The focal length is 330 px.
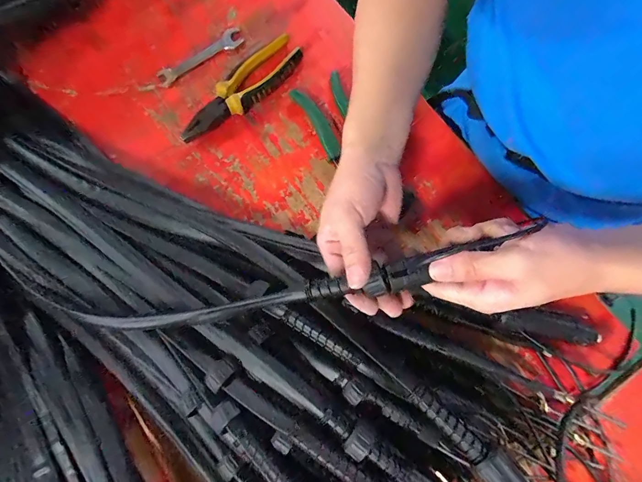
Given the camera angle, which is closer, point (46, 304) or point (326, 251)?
point (326, 251)

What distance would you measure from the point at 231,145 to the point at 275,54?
146mm

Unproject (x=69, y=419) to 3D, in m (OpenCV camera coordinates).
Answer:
(-0.271, 0.192, 0.360)

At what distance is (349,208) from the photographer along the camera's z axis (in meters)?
0.286

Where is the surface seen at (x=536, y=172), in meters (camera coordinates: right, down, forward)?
(0.248, -0.079, 0.384)

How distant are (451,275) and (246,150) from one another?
12.08 inches

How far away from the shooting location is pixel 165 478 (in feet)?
1.209

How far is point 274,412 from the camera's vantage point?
11.97 inches

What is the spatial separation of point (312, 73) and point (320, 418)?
1.402ft

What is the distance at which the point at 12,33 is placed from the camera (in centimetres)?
44.3

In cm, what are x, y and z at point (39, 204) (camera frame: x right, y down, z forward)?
(-32.9, -4.3, 39.2)

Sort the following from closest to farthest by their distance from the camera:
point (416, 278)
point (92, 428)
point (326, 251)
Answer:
point (416, 278) → point (326, 251) → point (92, 428)

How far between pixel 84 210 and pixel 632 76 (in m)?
0.568

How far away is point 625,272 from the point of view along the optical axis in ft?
0.810

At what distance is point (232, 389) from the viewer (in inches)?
12.03

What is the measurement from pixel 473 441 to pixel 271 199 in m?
0.331

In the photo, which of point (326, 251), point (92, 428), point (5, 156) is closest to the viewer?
point (326, 251)

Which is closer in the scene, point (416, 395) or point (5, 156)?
point (416, 395)

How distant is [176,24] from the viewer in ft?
1.659

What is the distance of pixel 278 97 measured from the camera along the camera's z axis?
46.3cm

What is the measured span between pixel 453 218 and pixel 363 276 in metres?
0.210

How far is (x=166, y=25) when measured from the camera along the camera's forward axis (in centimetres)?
50.0

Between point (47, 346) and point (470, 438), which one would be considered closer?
point (470, 438)
